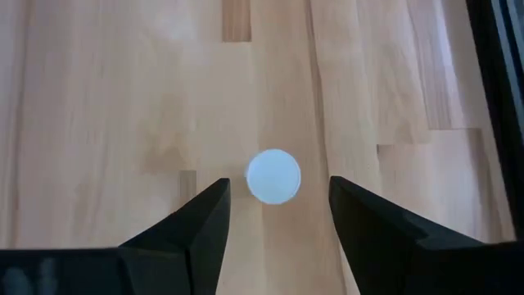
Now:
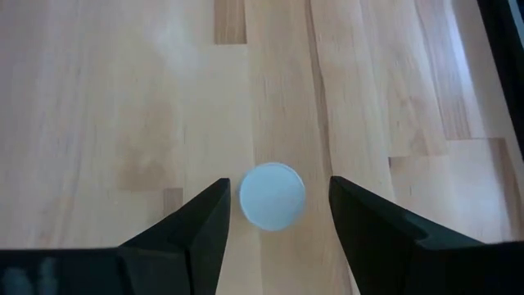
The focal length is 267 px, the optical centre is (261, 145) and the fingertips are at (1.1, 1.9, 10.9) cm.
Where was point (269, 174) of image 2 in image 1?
[271, 158]
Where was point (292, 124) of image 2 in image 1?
[292, 116]
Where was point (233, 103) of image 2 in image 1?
[239, 97]
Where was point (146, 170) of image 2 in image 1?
[164, 156]
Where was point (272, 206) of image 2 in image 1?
[272, 185]
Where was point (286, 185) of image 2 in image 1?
[284, 168]
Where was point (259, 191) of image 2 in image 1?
[263, 172]
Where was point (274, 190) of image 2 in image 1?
[274, 172]
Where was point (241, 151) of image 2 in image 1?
[247, 139]
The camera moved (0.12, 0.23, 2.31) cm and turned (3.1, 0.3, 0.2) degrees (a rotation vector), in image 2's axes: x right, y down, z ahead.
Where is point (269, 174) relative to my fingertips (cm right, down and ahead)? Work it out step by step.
Match in image 1: (271, 158)
Lens distortion: small
Corrected for the turn = (271, 158) rotated by (-3.1, -0.3, -0.2) degrees = (270, 172)
Disparity in y = 172 - 174 = -2 px, too small to triangulate
Depth: about 10.4 cm
Right of the camera = (x - centre x) * depth / focal length = (269 - 261) * 10.4 / 267 = 0.3 cm
Down from the camera = (y - centre y) * depth / focal length = (174 - 145) * 10.4 / 267 = 1.1 cm
From the fingertips = (right, down, depth) - fingertips = (0.3, 1.1, 10.4) - (1.1, 1.9, 10.9) = (-0.8, -0.8, -0.5) cm
If I closed now, would that point be between the fingertips? yes
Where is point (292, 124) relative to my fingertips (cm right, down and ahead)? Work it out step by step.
Match in image 1: (292, 116)
Lens distortion: small
Corrected for the turn = (292, 116) rotated by (-3.1, -0.3, -0.2) degrees = (290, 130)
Disparity in y = 130 - 124 = 6 px, too small to triangulate
Depth: about 17.5 cm
Right of the camera = (x - centre x) * depth / focal length = (292 - 261) * 17.5 / 267 = 2.0 cm
Down from the camera = (y - centre y) * depth / focal length = (124 - 145) * 17.5 / 267 = -1.4 cm
From the fingertips = (right, down, depth) - fingertips = (2.0, -1.4, 17.5) - (1.1, 1.9, 10.9) = (0.9, -3.3, 6.6) cm
If I closed now, would that point be between the fingertips? no
